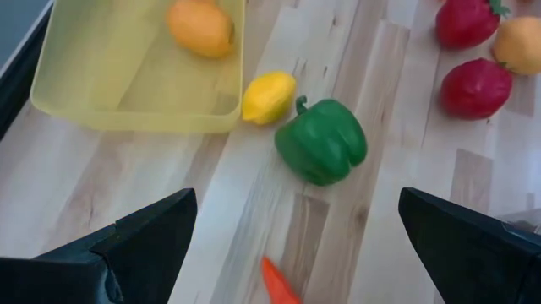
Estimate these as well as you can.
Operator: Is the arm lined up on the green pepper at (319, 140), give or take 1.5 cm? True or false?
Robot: False
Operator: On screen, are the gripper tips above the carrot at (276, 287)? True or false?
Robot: True
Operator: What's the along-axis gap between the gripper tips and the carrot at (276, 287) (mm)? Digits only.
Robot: 107
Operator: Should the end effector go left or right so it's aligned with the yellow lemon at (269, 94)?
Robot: left
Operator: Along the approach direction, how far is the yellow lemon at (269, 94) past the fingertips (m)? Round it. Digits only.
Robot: 0.19
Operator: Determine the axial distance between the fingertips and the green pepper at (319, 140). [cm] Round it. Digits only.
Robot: 14
